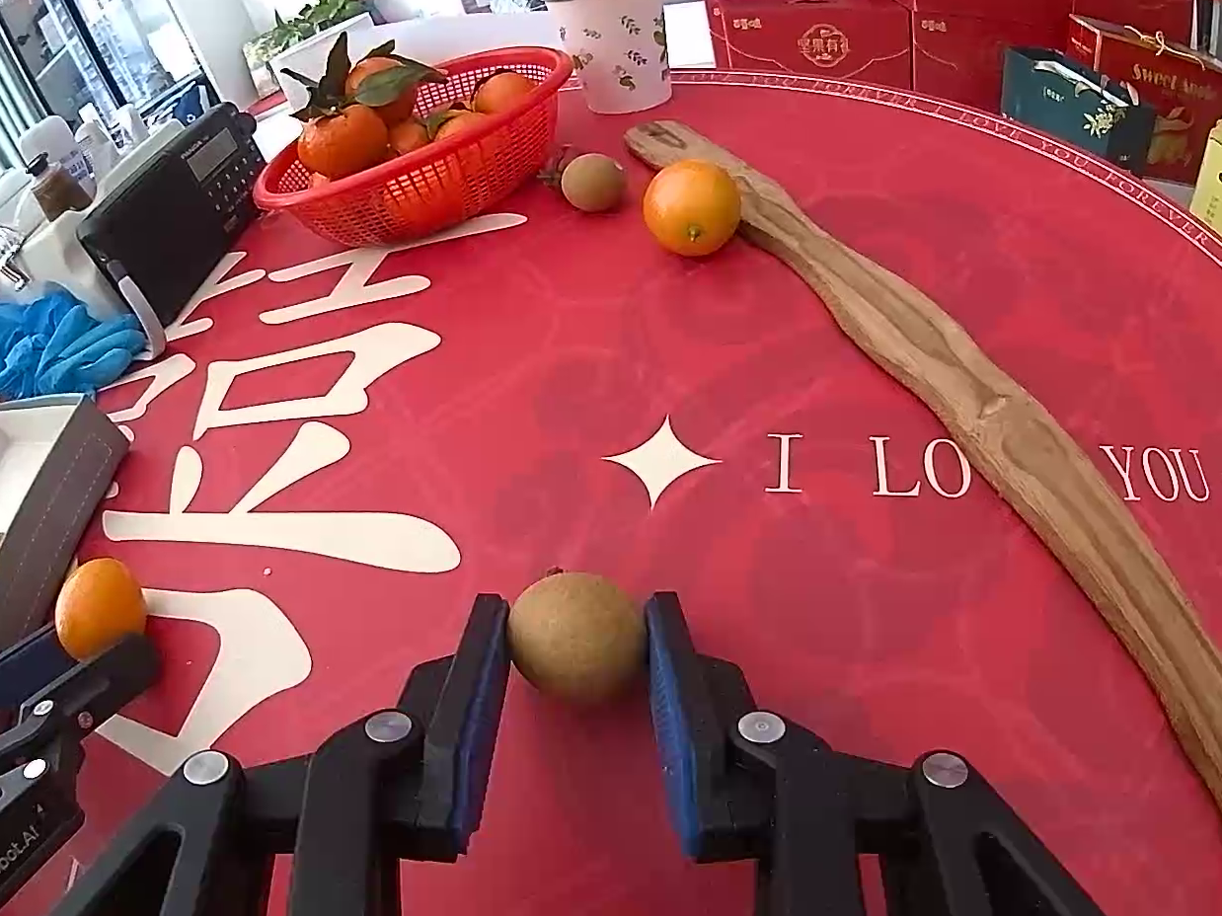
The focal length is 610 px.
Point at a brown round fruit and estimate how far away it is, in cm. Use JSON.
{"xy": [578, 637], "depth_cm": 10.4}
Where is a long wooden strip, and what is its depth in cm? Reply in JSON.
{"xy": [1006, 432], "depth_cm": 12.5}
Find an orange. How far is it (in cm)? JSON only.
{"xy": [694, 200], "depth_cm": 18.5}
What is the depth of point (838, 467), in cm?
14.3
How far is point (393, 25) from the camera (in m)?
0.309
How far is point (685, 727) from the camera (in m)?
0.076
